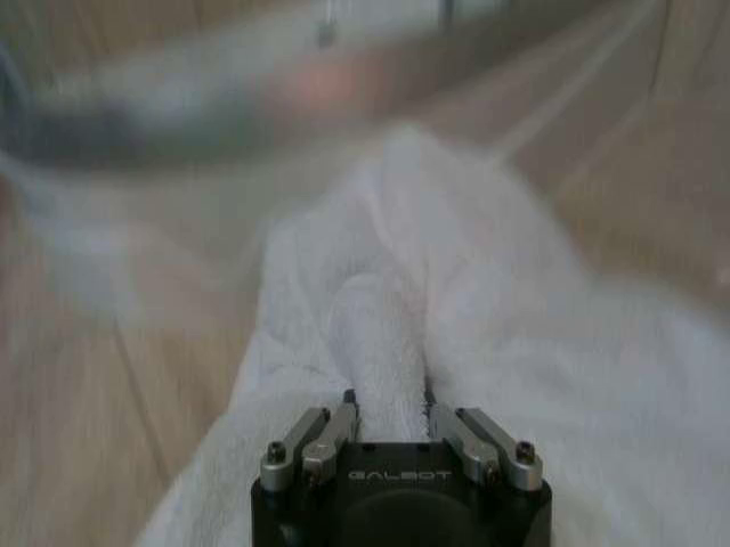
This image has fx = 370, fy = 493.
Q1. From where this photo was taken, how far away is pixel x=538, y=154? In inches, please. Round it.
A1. 20

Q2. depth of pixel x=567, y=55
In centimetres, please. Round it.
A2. 51

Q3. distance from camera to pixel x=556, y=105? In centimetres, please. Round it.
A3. 52

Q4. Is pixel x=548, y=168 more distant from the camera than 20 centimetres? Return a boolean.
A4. true

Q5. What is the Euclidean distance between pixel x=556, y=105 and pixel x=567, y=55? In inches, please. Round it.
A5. 2

